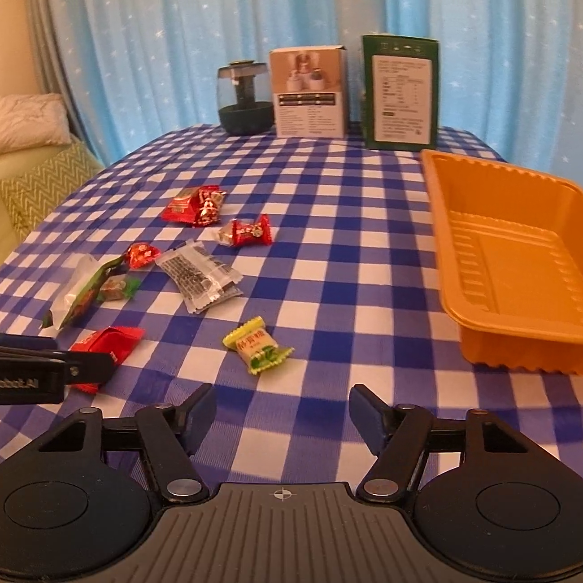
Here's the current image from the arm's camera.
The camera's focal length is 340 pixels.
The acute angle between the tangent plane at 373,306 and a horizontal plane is 0°.
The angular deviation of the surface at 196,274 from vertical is 80°.
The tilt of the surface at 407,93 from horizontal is 89°.
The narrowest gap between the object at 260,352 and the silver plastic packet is 3.2 centimeters.
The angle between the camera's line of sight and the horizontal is 41°.
